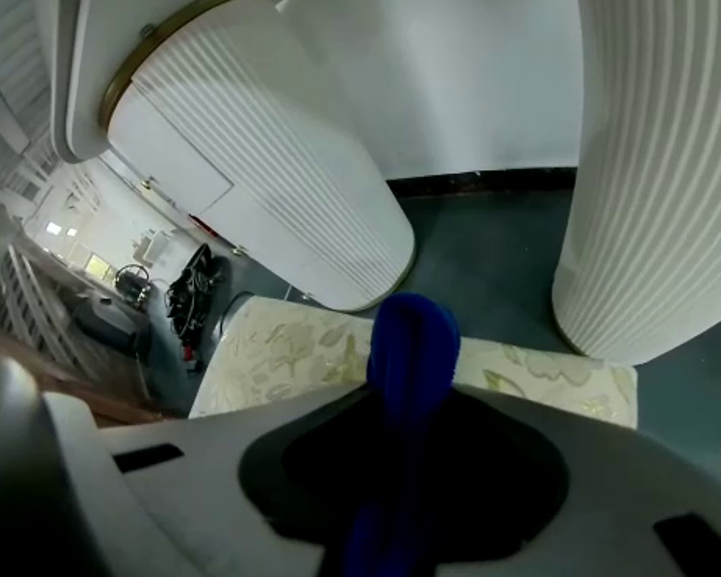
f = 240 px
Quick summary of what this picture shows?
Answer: A wrist-camera view of a gripper with something blue at its tip above a floral-patterned seat or cushion, with white ribbed furniture behind it.
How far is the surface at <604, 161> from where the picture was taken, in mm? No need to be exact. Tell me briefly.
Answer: Approximately 122 mm.
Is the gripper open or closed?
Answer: It looks closed, with the blue material at its tip.
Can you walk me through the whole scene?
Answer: The camera looks down past a gripper with blue fuzzy material at its tip, over a cream floral-patterned padded surface. Behind it are white furniture pieces with rounded, ribbed sides on a dark greenish floor. Off to the left is a cluttered room with a pile of black items and cables on the floor.
